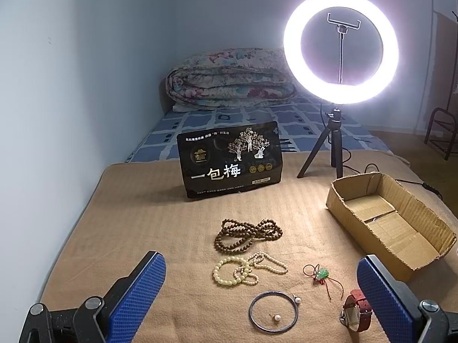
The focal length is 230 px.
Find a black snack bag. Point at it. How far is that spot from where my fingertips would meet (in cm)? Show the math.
Where the fingertips would meet: pixel (258, 249), depth ≈ 13.1 cm
Black snack bag: pixel (221, 159), depth ≈ 50.8 cm
Ahead = object depth − fingertip depth = 50.8 − 13.1 = 37.7 cm
Right of the fingertips ≈ -8.2 cm
Down from the fingertips ≈ -10.0 cm
Straight-line distance = √(ahead² + right² + down²) = √(37.7² + (-8.2)² + (-10.0)²) = 39.9 cm
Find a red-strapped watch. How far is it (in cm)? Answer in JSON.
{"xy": [361, 319], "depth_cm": 24.4}
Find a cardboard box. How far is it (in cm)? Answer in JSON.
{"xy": [392, 225], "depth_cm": 43.8}
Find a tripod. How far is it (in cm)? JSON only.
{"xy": [334, 119], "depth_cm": 50.8}
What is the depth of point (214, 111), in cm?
114.4
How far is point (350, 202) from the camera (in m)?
0.506
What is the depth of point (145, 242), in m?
0.406
